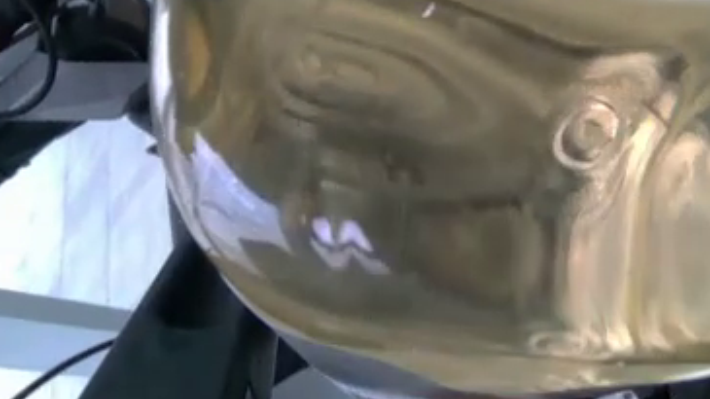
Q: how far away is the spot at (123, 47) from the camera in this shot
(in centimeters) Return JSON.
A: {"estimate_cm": 48.2}
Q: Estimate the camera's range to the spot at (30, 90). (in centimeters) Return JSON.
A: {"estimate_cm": 46.6}
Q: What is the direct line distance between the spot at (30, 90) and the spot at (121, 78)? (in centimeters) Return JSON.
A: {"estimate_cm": 6.2}
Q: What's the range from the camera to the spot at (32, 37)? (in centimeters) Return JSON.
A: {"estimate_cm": 45.7}
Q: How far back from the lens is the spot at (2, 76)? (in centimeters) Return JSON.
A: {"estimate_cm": 46.5}
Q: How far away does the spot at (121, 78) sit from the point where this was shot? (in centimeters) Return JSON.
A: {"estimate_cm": 49.2}
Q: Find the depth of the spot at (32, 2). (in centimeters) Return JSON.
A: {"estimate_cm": 43.8}
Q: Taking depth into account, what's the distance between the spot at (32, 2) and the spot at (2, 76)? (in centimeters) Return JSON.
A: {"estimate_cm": 6.2}
